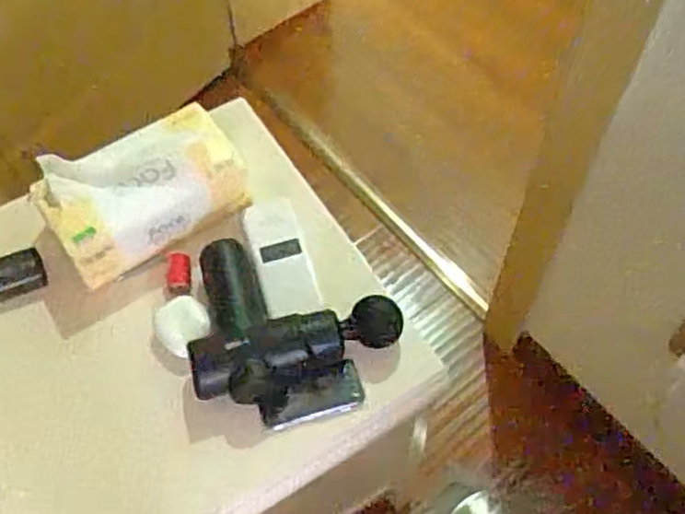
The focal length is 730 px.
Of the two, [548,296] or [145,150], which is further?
[548,296]

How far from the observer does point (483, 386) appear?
112.3cm

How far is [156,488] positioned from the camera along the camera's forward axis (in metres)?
0.589

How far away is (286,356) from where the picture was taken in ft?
1.924

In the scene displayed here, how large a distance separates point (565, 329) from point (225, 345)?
662mm

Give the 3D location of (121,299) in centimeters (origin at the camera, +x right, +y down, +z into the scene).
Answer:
(-19.7, 3.8, 65.4)

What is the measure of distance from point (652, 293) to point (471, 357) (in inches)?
11.49

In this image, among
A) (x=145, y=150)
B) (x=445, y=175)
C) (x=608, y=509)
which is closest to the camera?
(x=145, y=150)

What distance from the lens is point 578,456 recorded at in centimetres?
104.8

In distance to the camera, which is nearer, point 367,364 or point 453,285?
point 367,364

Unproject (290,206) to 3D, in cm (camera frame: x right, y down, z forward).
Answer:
(-4.9, -4.8, 69.5)

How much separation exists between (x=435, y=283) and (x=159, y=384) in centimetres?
71.0

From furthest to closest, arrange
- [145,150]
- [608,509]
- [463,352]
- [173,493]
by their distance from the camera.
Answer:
[463,352]
[608,509]
[145,150]
[173,493]

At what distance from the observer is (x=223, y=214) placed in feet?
2.203

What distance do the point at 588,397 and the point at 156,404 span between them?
694 millimetres

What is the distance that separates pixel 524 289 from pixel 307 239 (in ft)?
1.806

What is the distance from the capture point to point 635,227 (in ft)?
3.351

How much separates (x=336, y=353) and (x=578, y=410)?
23.70 inches

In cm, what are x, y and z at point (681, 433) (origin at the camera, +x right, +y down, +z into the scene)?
(46.8, 24.3, 101.2)

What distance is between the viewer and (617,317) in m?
1.055

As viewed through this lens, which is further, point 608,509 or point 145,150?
point 608,509

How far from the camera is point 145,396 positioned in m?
0.622

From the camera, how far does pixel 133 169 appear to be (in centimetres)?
64.2
